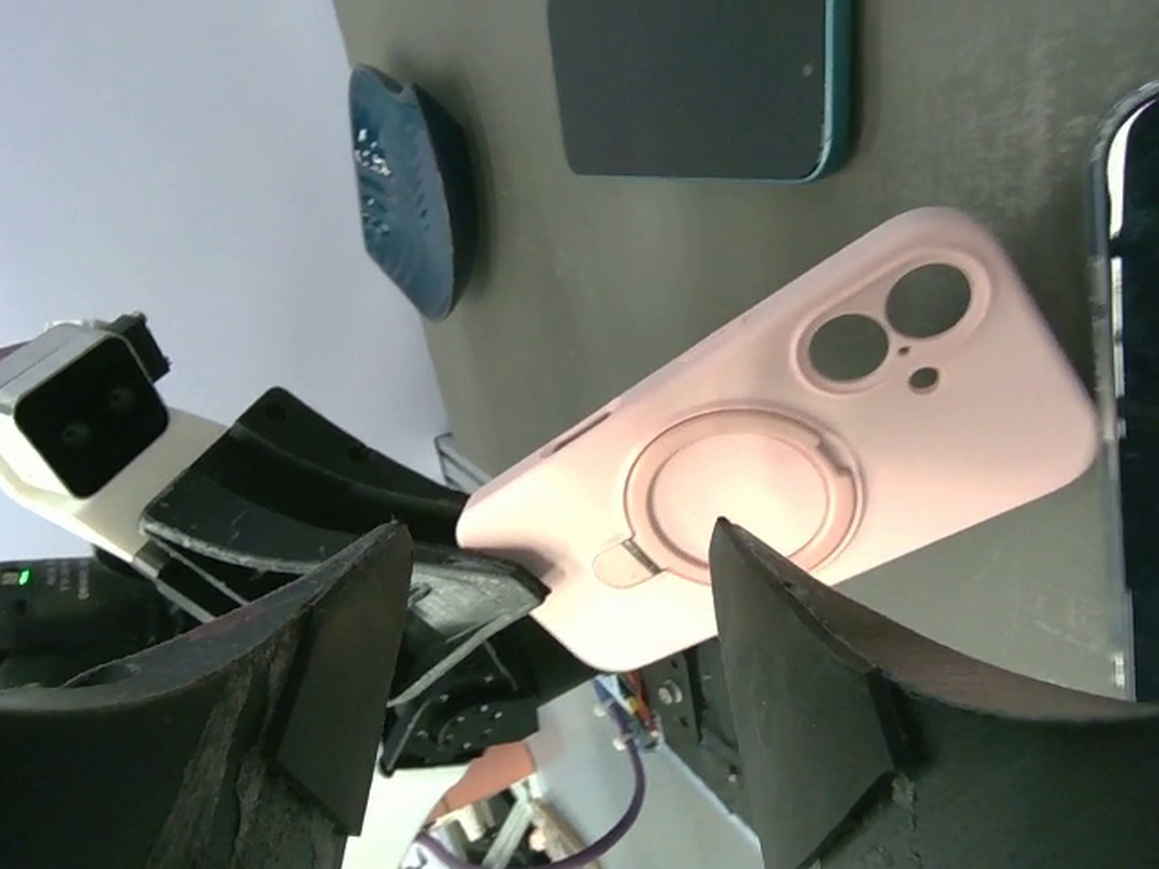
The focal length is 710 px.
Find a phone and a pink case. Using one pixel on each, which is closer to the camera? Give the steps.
Phone: pixel (1125, 163), depth ≈ 12.9 cm
Pink case: pixel (852, 475), depth ≈ 16.1 cm
Compare the depths: 12.9 < 16.1
Answer: phone
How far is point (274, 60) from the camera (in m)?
0.55
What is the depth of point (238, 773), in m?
0.07
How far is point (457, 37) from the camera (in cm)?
36.7
